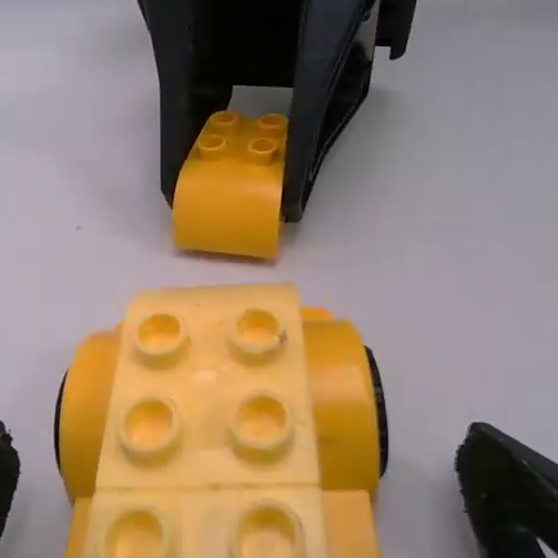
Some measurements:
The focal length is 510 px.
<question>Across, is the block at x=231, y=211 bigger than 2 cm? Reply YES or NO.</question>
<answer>YES.</answer>
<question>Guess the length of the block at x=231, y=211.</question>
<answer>Approx. 4.8 cm.</answer>
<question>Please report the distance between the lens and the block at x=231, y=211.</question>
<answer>Approx. 14.8 cm.</answer>
